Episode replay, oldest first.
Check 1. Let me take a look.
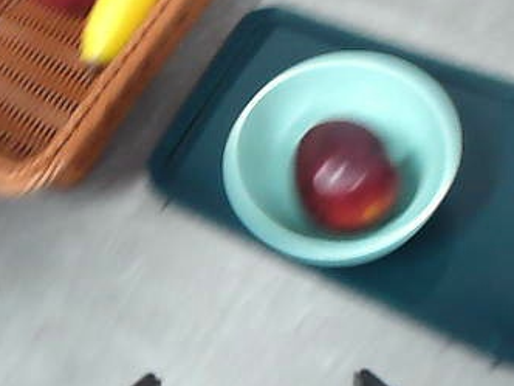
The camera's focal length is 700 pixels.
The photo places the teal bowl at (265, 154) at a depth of 402 millimeters.
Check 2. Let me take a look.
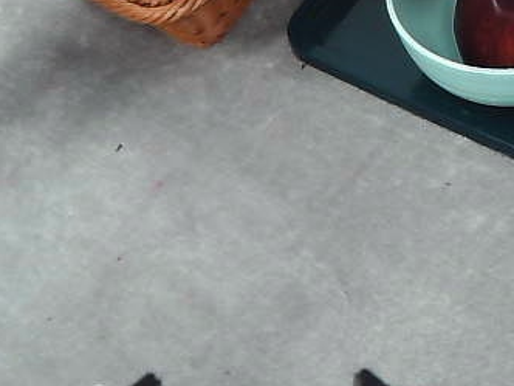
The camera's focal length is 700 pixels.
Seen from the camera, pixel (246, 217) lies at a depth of 373 millimeters.
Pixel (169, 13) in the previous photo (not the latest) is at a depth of 435 millimeters.
